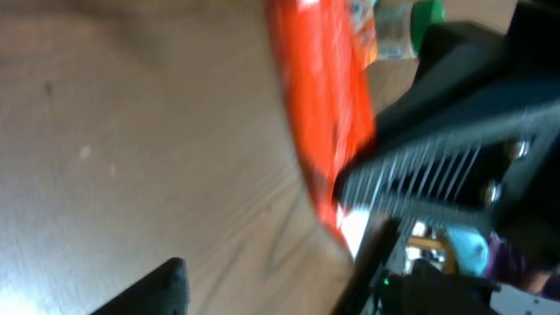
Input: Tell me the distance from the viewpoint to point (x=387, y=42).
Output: 42.3 centimeters
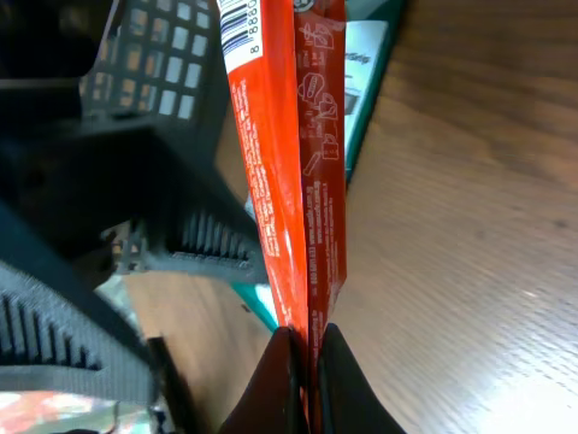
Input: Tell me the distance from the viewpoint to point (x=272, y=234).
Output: 8.6 centimeters
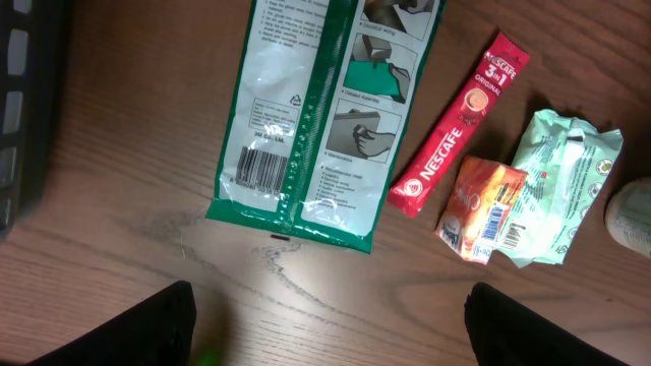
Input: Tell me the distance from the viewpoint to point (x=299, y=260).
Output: 29.1 centimeters
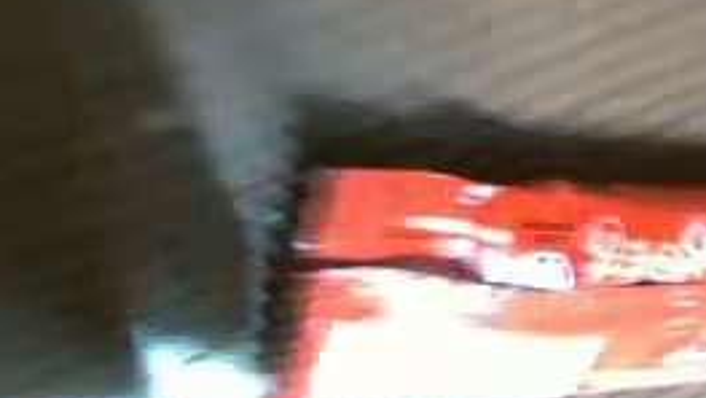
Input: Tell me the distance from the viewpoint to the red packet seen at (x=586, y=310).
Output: 11.2 centimeters
